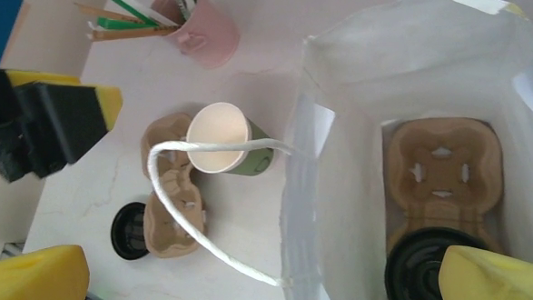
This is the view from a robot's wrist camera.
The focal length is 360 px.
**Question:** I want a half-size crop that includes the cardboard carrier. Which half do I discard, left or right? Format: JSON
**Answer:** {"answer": "left"}

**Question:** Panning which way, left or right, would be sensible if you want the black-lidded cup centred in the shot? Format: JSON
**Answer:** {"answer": "right"}

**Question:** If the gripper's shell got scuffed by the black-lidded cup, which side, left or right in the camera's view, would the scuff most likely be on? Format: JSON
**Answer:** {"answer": "right"}

